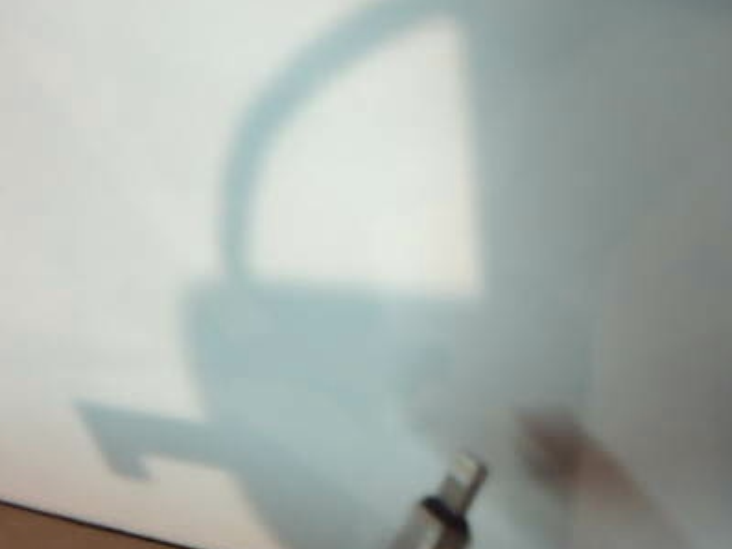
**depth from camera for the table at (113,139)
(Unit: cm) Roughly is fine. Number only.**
10

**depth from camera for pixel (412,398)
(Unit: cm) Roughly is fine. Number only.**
11

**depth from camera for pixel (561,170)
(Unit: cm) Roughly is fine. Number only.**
8

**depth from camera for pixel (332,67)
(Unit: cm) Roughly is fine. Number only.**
8

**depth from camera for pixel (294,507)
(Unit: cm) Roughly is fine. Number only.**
14

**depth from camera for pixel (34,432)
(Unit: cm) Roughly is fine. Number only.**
15

